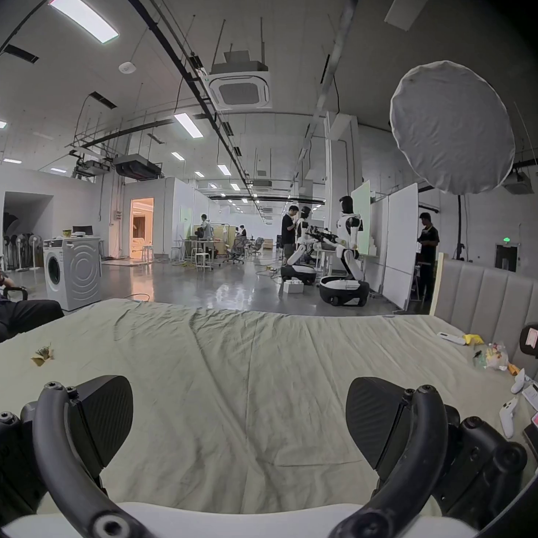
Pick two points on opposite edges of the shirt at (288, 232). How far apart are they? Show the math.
True size ≈ 68.1 cm
Opposite edges: (288, 214), (288, 244)
Size in pixels = 244 - 214 = 30 px
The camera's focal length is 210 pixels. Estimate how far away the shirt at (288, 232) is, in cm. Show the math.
Depth = focal length × true size / size in pixels = 210 × 68.1 / 30 = 476.7 cm
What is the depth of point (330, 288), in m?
2.70
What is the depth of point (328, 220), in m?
5.46
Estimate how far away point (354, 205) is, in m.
3.87
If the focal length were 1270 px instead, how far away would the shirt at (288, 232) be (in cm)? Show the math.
Depth = focal length × true size / size in pixels = 1270 × 68.1 / 30 = 2882.9 cm
